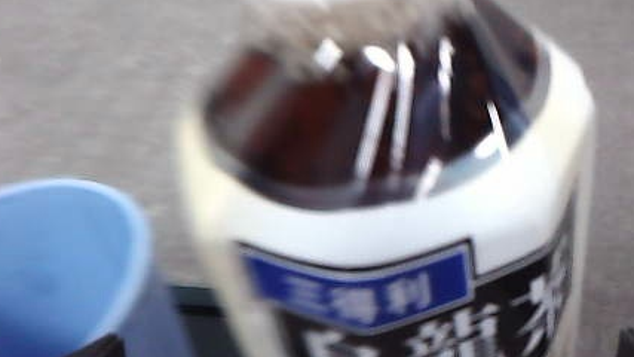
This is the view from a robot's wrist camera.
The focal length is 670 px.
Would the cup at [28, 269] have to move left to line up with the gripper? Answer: no
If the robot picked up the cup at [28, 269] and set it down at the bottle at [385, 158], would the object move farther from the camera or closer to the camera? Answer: closer
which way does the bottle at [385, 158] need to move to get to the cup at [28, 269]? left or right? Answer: left
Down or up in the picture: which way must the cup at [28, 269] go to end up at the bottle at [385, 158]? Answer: up
